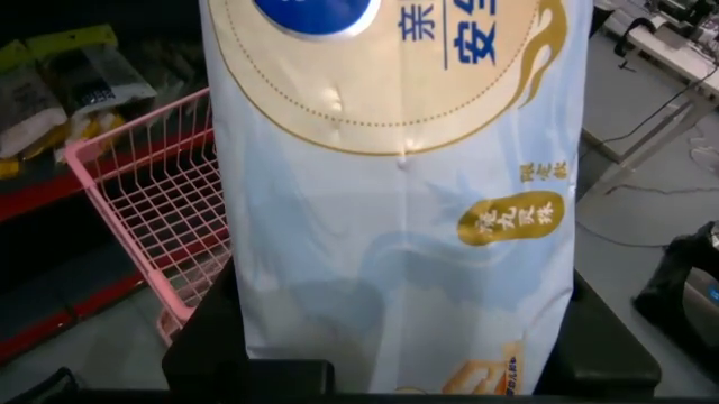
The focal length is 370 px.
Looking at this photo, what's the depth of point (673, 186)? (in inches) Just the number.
76.7
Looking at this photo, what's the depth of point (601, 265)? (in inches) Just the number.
61.5
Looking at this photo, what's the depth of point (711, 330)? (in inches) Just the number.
50.3
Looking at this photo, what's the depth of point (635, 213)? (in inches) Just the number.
69.7
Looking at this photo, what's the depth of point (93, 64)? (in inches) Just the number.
29.6
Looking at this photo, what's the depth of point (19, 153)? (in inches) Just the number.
26.9
